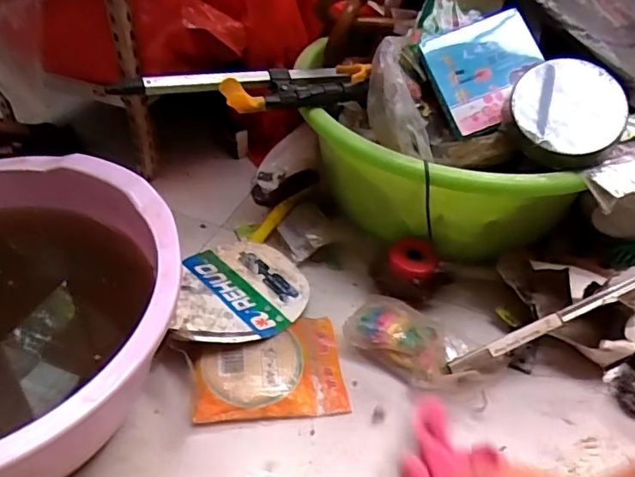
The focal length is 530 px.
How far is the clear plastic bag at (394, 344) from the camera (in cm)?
64.3
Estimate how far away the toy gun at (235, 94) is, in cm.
65.3
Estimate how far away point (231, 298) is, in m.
0.67
